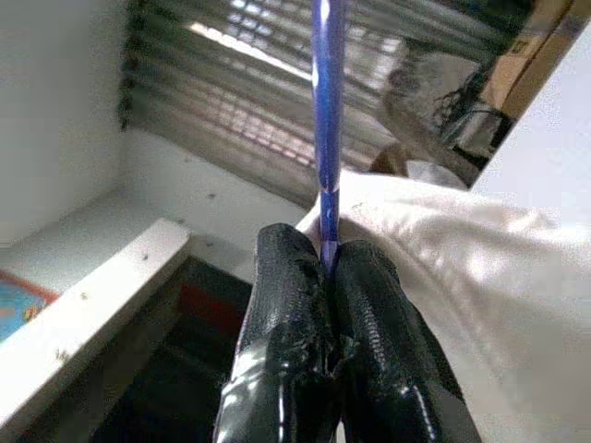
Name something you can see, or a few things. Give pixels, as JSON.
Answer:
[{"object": "hanger", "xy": [326, 111]}]

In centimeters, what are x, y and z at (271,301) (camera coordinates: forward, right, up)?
(6.6, -0.4, -1.4)

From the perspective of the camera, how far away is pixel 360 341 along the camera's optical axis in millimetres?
63

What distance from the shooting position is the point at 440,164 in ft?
3.762

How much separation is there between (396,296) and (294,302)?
0.019 meters

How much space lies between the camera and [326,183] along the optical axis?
3.31 inches

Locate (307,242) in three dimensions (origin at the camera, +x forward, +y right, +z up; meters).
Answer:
(0.086, 0.003, -0.005)

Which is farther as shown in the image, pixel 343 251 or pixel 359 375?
pixel 343 251

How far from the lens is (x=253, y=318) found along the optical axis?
0.214 feet

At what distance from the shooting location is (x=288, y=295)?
0.066 meters

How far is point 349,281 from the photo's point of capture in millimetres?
74

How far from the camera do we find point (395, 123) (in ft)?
3.877

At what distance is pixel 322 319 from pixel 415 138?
1205mm

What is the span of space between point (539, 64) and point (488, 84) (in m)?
0.206

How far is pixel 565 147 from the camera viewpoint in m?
0.368
